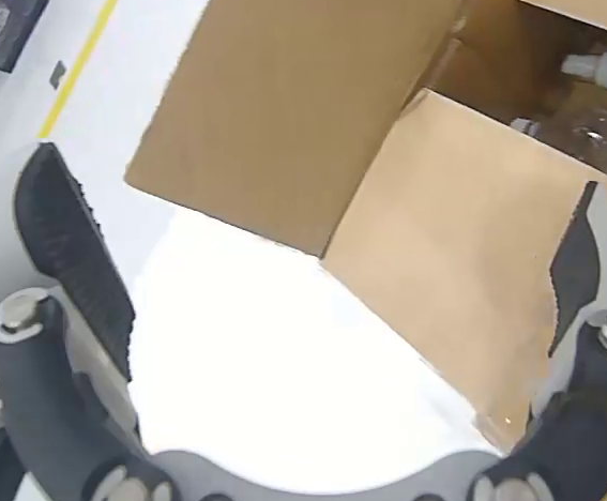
Measured from the camera, the surface at [472, 310] is 24.1 cm away.
The depth of the surface at [325, 409] is 49.7 cm.
The image puts the surface at [148, 291] at a depth of 67.3 cm.
Of the surface at [49, 130] and the surface at [382, 131], the camera is farther from the surface at [49, 130].
